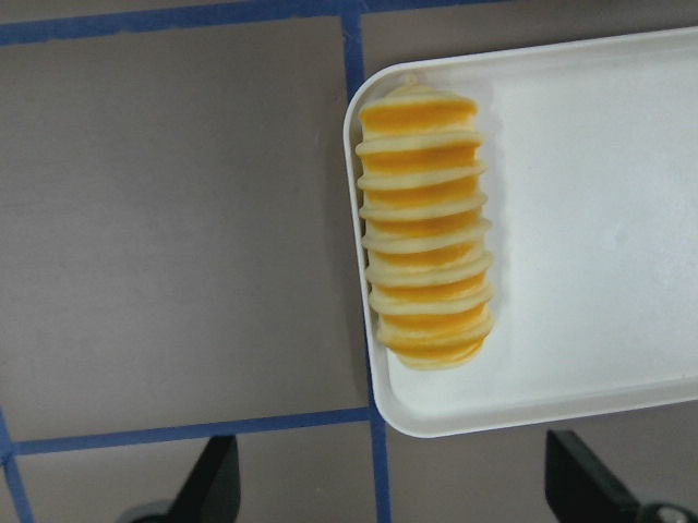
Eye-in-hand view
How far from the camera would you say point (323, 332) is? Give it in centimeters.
30.9cm
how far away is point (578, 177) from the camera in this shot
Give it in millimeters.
286mm
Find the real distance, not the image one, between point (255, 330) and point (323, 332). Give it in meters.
0.041m
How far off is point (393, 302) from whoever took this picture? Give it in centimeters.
26.5cm
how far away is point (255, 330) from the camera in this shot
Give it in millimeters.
306mm
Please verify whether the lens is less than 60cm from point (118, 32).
yes
